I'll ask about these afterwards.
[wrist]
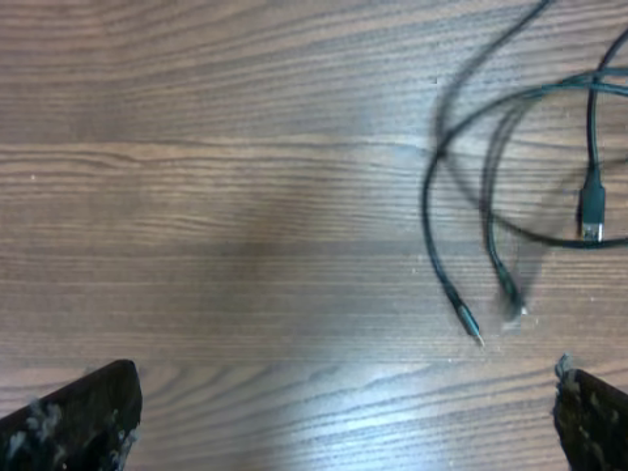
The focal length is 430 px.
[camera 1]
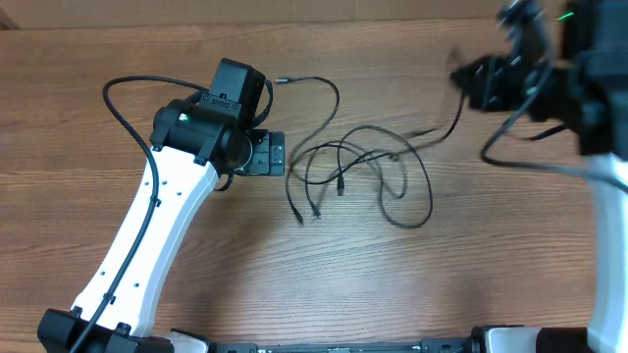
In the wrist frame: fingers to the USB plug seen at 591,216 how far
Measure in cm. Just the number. 26.2
